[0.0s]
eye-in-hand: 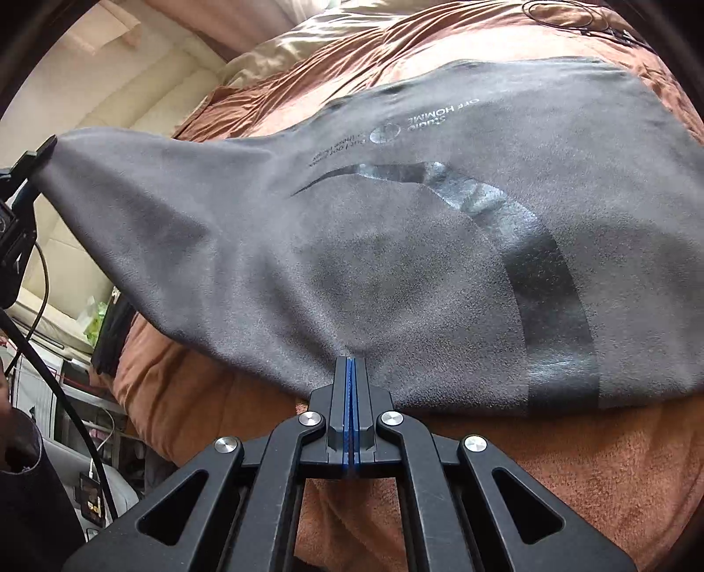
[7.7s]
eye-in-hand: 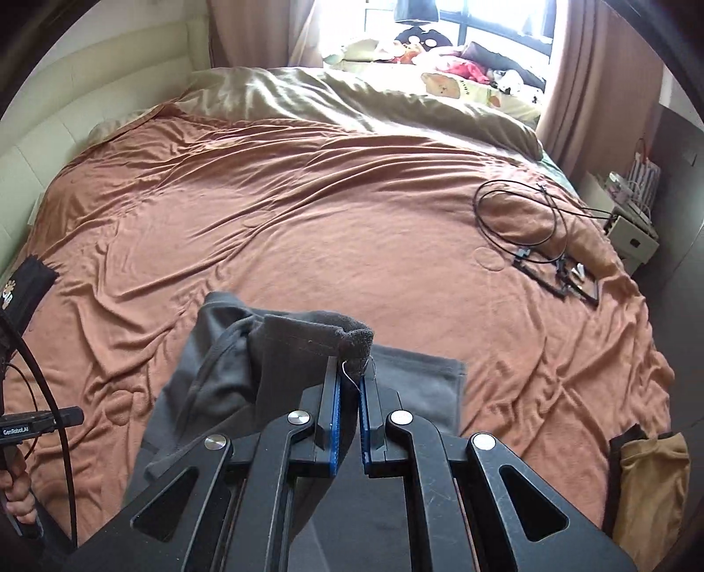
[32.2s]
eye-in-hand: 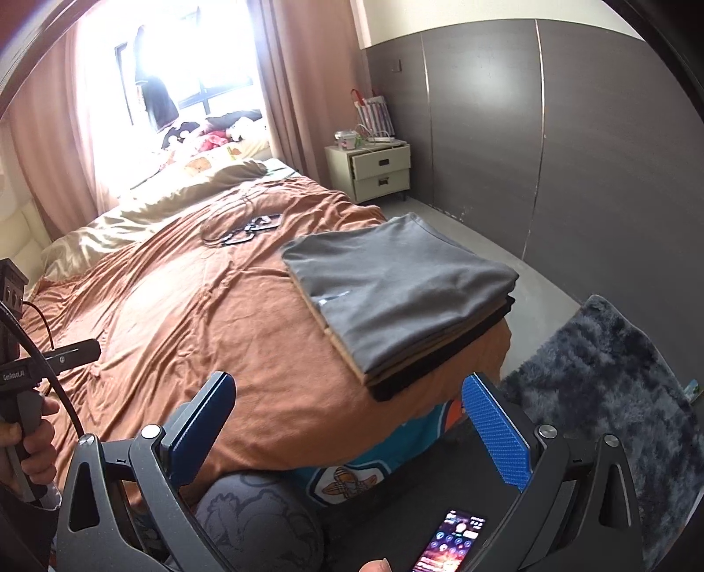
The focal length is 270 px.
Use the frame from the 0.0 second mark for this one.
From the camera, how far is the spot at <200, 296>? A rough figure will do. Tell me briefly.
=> 0.15 m.
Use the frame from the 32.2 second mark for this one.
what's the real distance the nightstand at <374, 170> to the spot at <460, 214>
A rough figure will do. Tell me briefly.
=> About 0.57 m, straight-line.
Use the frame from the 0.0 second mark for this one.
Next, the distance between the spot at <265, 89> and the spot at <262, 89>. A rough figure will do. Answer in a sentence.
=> That's roughly 0.02 m.
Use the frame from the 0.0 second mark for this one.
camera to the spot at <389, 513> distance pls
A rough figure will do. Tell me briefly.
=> Maybe 0.10 m.
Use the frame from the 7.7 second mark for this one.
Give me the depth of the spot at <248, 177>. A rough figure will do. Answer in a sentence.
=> The camera is 0.57 m from the spot at <248, 177>.
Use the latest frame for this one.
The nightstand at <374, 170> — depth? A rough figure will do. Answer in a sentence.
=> It's roughly 1.52 m from the lens.
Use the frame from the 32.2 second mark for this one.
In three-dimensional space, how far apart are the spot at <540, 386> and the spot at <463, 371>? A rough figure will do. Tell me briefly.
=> roughly 0.58 m
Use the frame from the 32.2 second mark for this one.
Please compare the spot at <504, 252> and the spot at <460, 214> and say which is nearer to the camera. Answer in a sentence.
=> The spot at <504, 252> is the nearer one.
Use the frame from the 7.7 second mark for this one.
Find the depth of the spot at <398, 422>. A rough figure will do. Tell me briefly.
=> Somewhere near 0.07 m.
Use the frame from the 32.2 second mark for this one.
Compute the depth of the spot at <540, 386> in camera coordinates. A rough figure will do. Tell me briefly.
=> 0.71 m, roughly.
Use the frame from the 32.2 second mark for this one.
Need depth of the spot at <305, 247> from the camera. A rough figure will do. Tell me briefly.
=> About 0.54 m from the camera.
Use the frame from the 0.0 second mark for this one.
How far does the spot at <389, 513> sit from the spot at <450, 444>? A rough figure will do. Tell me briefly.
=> ~0.06 m
